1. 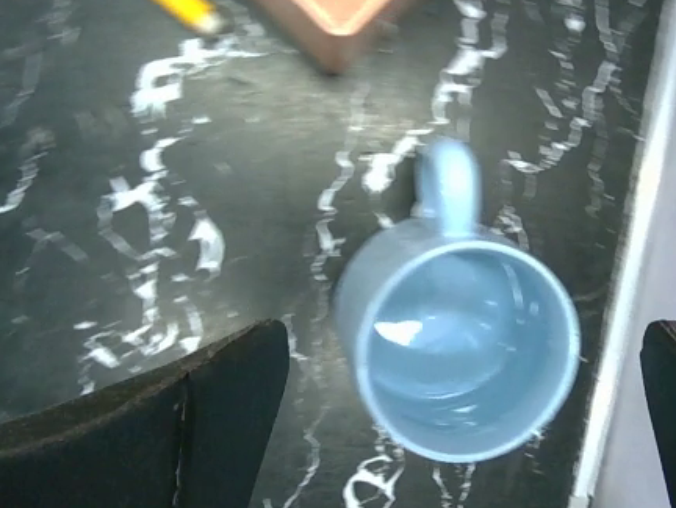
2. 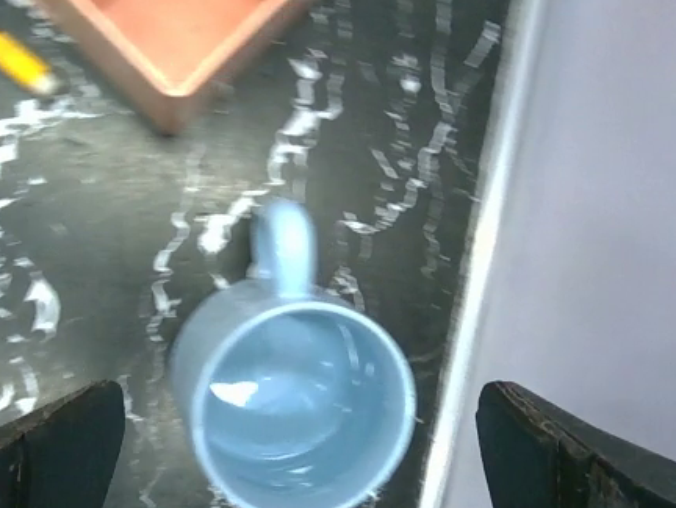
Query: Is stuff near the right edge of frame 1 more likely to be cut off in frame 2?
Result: no
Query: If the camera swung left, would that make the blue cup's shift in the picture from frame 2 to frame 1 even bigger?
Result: yes
